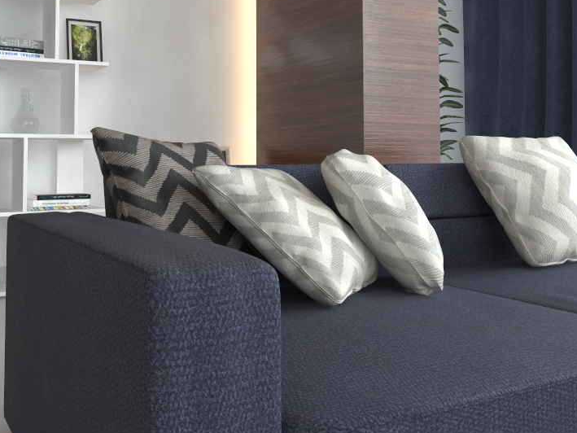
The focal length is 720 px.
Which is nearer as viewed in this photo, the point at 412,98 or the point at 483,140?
the point at 483,140

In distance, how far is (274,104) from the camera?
3916mm

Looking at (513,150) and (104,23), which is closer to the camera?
(513,150)

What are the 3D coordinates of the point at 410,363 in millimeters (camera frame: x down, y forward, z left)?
(219, 1125, -184)

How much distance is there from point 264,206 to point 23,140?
2180 mm

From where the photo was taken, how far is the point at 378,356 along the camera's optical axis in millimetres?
1151

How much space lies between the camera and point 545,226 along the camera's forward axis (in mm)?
2027

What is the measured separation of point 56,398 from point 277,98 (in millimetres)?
2817

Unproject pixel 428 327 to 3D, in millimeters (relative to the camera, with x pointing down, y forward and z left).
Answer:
(195, 1317, -249)

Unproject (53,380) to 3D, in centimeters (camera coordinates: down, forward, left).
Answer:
(28, 128, 40)

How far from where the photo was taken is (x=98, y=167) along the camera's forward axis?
149 inches

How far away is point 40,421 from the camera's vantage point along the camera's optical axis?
1371 millimetres

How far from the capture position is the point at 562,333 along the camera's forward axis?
1.34 metres

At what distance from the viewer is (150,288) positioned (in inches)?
33.4

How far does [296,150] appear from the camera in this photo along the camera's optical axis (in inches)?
147

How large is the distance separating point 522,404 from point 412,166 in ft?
3.79

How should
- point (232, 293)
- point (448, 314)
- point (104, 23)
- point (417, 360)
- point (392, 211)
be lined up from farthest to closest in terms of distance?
point (104, 23) → point (392, 211) → point (448, 314) → point (417, 360) → point (232, 293)

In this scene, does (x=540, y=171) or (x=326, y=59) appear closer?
(x=540, y=171)

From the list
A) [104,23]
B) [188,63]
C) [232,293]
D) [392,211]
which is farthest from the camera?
[188,63]

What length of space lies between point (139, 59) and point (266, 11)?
2.48ft

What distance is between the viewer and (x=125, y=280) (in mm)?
918

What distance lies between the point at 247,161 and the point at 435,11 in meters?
1.44

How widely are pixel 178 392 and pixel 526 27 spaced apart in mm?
4102
